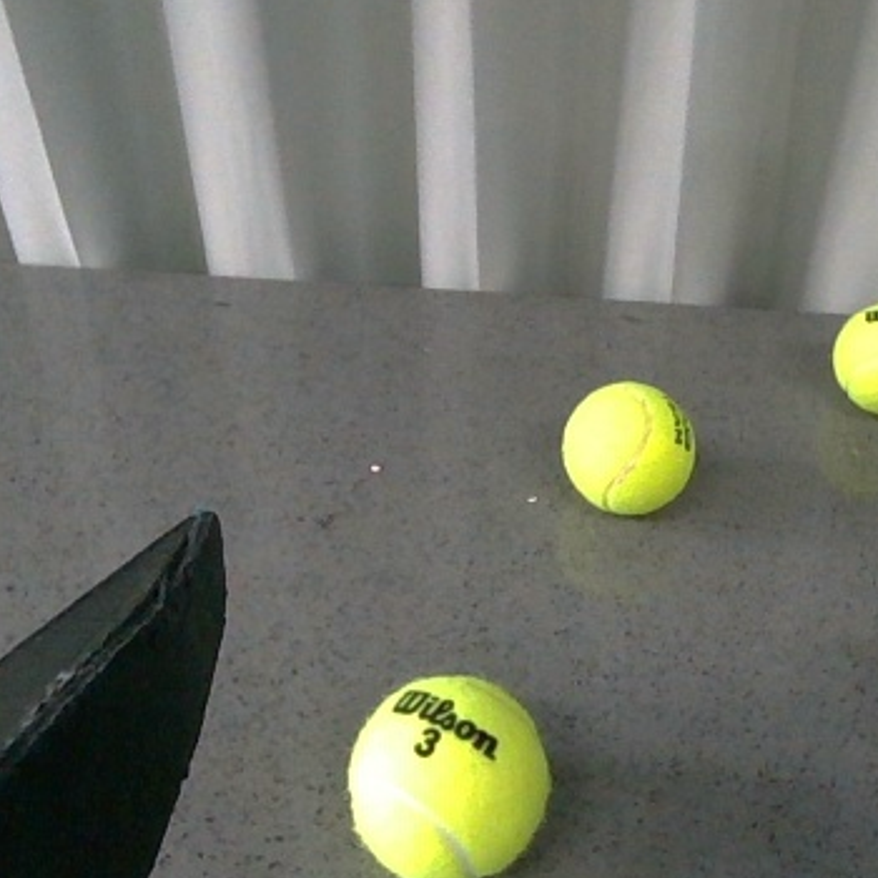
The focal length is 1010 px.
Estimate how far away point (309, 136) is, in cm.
67.9
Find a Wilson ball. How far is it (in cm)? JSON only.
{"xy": [445, 778], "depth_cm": 32.0}
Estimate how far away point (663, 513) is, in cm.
52.0
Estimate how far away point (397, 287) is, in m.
0.747
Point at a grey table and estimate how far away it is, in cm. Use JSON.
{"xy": [33, 410], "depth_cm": 57.2}
